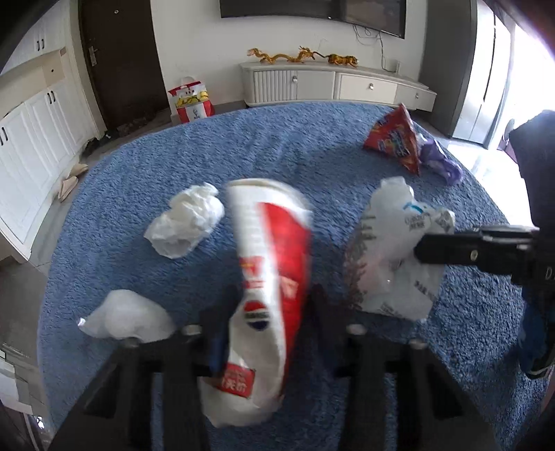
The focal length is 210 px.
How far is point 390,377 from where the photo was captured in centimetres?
9.3

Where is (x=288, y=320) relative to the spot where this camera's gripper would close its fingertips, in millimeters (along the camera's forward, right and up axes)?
(-45, 6, -2)

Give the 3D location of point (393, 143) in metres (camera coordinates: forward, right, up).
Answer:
(0.207, 0.142, 0.107)

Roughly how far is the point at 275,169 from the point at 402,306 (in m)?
0.167

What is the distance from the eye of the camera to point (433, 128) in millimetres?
1459

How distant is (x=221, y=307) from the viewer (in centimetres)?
8.9

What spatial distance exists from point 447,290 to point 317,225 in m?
0.123

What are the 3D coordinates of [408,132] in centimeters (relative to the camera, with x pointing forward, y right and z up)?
(18.4, 15.1, 11.3)

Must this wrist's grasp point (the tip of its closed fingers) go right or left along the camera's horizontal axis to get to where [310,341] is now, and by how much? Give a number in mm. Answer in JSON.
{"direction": "right", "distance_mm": 21}

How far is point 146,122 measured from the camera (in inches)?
61.13

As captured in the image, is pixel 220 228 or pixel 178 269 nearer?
pixel 178 269

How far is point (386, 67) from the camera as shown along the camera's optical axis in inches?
51.54

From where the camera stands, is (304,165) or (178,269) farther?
(304,165)

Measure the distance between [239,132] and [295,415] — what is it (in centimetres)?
30.1

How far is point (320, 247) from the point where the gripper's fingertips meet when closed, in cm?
4.7

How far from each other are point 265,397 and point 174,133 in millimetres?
341

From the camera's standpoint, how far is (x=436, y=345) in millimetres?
99

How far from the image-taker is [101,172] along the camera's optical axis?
23.8 centimetres

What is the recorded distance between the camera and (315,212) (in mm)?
173

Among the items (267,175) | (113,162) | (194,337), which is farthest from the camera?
(113,162)

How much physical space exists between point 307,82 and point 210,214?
1457 mm

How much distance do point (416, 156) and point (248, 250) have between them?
222 mm

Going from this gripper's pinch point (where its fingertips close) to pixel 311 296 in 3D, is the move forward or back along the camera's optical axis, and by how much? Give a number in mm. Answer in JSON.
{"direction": "back", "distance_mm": 28}

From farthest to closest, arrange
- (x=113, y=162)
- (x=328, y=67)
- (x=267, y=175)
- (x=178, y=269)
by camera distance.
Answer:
1. (x=328, y=67)
2. (x=113, y=162)
3. (x=267, y=175)
4. (x=178, y=269)

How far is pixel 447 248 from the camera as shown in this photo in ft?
0.297

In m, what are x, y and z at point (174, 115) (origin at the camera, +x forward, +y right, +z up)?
(1.368, -0.794, 0.936)
